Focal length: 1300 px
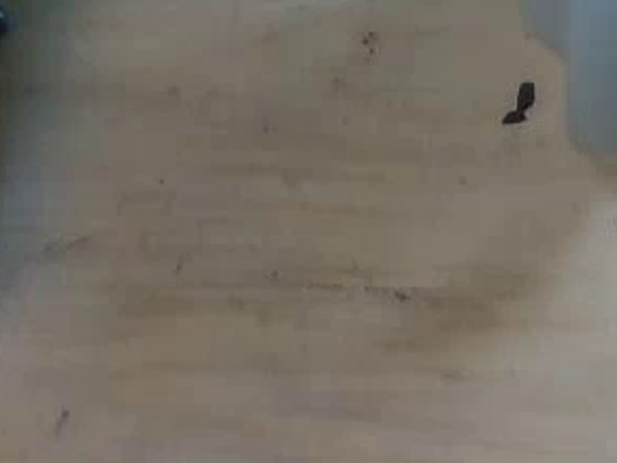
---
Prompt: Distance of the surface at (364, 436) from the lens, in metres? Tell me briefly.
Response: The depth at the surface at (364, 436) is 0.262 m.

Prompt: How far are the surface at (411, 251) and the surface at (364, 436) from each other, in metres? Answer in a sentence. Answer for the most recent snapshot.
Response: The 3D distance between the surface at (411, 251) and the surface at (364, 436) comes to 0.045 m.

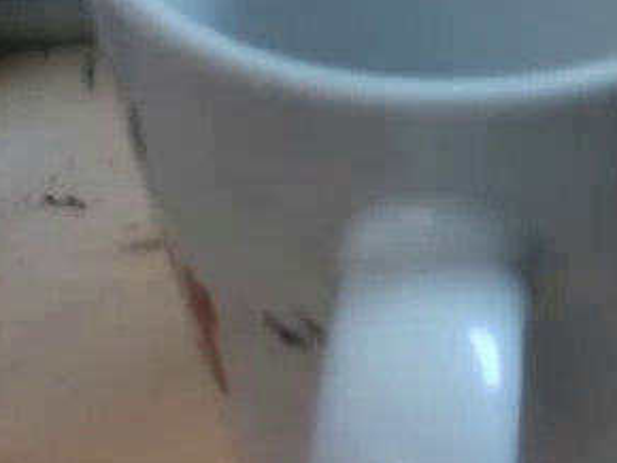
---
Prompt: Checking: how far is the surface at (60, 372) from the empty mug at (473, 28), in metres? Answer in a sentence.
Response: The vector from the surface at (60, 372) to the empty mug at (473, 28) has a length of 0.086 m.

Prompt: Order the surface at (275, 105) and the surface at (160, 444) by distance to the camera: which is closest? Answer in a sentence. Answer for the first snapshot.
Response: Checking the surface at (275, 105) against the surface at (160, 444), the one with less depth is the surface at (160, 444).

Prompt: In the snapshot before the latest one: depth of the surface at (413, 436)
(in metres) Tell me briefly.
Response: The depth of the surface at (413, 436) is 0.260 m.

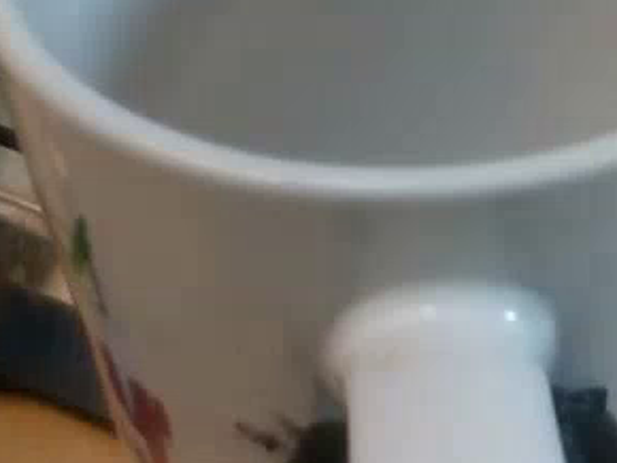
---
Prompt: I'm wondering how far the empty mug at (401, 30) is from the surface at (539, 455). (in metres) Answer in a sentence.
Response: Between the surface at (539, 455) and the empty mug at (401, 30), the distance is 0.097 m.

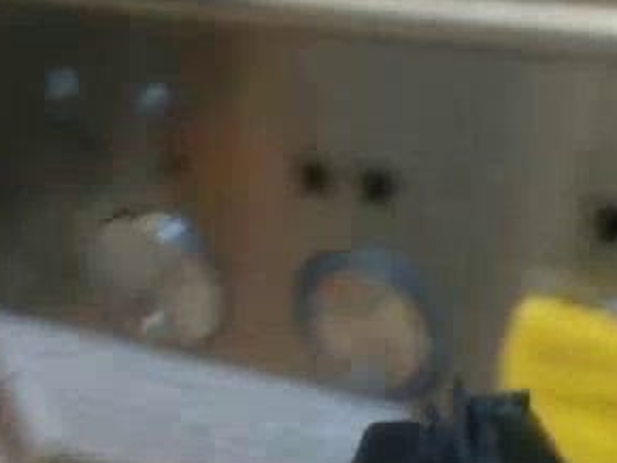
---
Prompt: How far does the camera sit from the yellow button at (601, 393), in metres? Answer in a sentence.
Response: The distance from the camera to the yellow button at (601, 393) is 0.129 m.

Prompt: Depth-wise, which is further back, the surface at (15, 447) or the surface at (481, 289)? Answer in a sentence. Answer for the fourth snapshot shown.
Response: Comparing how far the surface at (15, 447) and the surface at (481, 289) are from the camera, the farther is the surface at (15, 447).

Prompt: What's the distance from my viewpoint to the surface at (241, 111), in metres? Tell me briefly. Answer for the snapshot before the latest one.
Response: The depth at the surface at (241, 111) is 0.179 m.

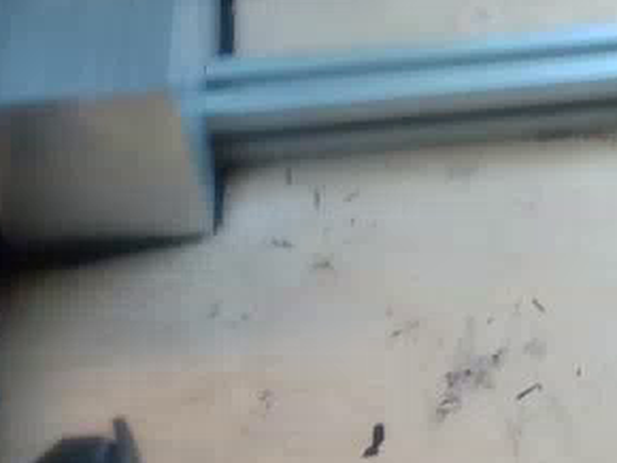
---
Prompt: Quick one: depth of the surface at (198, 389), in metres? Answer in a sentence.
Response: From the lens, the surface at (198, 389) is about 0.464 m away.

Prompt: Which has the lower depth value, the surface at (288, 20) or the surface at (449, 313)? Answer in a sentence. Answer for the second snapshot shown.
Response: Of the two, the surface at (288, 20) and the surface at (449, 313), the one nearest the camera is the surface at (449, 313).

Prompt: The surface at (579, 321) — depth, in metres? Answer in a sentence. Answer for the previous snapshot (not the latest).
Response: The surface at (579, 321) appears at a camera distance of 0.127 m.

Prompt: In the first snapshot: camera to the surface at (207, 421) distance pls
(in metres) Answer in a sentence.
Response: The camera's distance to the surface at (207, 421) comes out to 0.271 m.

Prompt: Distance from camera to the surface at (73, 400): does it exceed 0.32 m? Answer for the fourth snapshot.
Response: nope

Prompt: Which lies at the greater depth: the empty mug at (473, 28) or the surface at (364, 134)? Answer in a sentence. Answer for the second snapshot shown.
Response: Out of the empty mug at (473, 28) and the surface at (364, 134), the one further from the camera is the empty mug at (473, 28).

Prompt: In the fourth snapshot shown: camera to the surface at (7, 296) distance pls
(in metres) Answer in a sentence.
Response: The range from the camera to the surface at (7, 296) is 0.175 m.

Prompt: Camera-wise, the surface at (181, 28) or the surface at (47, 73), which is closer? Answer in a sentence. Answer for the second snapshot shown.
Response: From the camera's viewpoint, the closer of the surface at (181, 28) and the surface at (47, 73) is the surface at (181, 28).

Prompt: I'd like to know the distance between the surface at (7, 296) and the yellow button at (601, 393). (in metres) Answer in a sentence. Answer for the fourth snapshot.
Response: The Euclidean distance from the surface at (7, 296) to the yellow button at (601, 393) measures 0.083 m.

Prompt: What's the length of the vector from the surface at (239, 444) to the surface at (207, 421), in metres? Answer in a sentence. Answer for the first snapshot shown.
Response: Between the surface at (239, 444) and the surface at (207, 421), the distance is 0.009 m.

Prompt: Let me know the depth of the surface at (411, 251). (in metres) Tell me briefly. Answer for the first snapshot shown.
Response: The depth at the surface at (411, 251) is 0.285 m.

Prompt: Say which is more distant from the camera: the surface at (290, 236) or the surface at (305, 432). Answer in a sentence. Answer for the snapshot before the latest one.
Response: Given the surface at (290, 236) and the surface at (305, 432), the farther one from the lens is the surface at (305, 432).

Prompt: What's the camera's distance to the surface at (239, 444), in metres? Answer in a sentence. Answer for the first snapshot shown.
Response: From the lens, the surface at (239, 444) is about 0.266 m away.

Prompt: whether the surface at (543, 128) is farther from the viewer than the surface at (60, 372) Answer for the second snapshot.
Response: nope

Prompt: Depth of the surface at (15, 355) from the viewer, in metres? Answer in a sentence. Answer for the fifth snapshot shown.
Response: From the look of it, the surface at (15, 355) is 0.484 m from the camera.

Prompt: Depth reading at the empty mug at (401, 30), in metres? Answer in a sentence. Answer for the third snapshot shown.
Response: The empty mug at (401, 30) is at a depth of 0.180 m.

